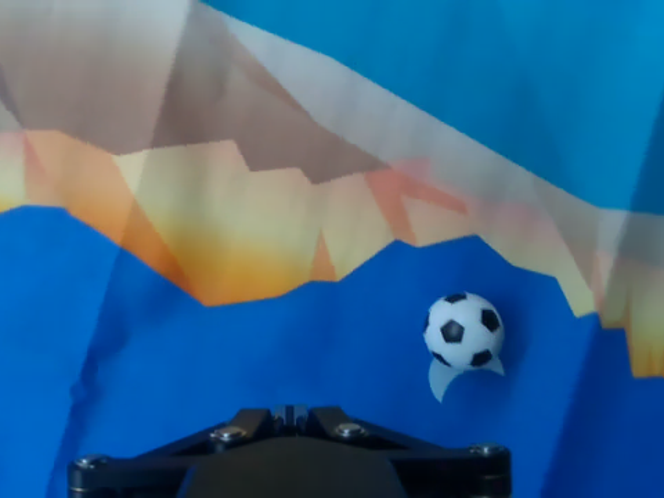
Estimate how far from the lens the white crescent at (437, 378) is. around 31.3 cm
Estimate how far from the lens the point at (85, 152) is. around 30.0 cm
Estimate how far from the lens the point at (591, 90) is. around 30.7 cm
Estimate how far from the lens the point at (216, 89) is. around 30.0 cm
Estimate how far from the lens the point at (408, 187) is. around 30.7 cm
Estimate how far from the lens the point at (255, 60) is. around 30.0 cm
